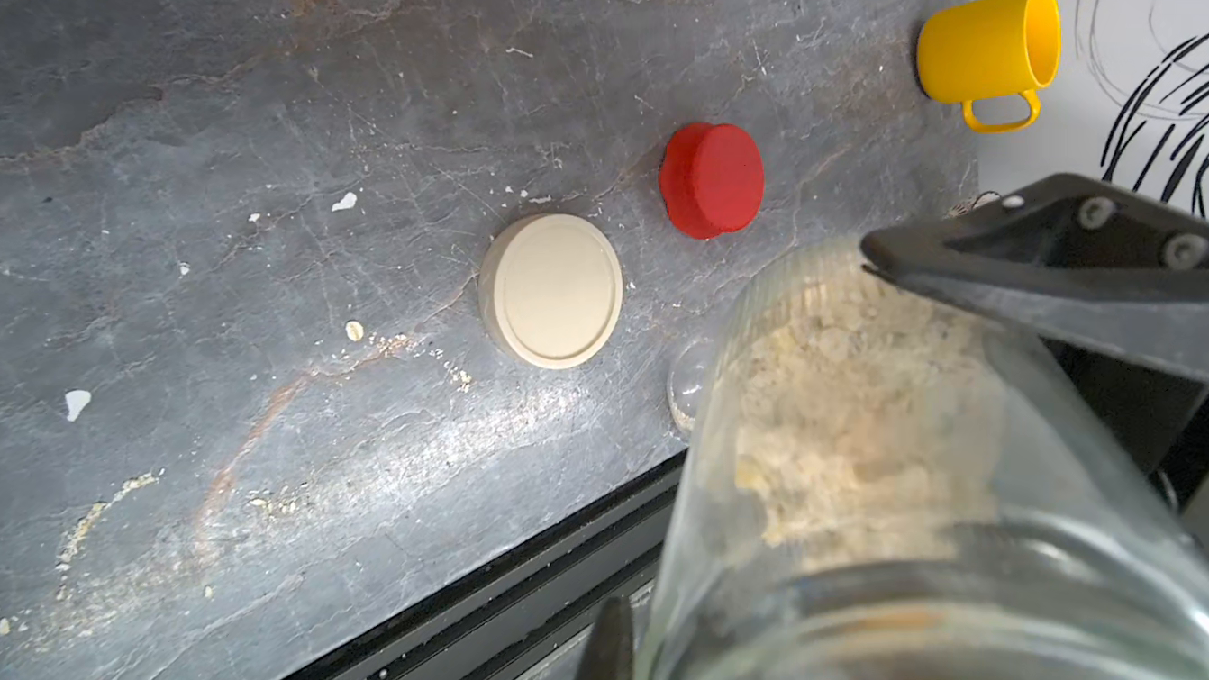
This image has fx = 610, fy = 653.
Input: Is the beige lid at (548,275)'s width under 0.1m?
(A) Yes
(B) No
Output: (A)
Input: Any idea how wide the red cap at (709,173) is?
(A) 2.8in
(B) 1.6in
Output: (A)
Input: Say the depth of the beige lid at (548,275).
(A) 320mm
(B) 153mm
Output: (A)
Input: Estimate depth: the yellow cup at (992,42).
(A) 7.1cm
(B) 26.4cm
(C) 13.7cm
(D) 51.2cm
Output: (D)
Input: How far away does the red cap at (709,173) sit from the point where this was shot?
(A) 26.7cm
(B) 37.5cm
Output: (B)
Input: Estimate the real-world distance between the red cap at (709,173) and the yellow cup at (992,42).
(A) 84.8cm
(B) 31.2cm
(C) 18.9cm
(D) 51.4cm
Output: (B)
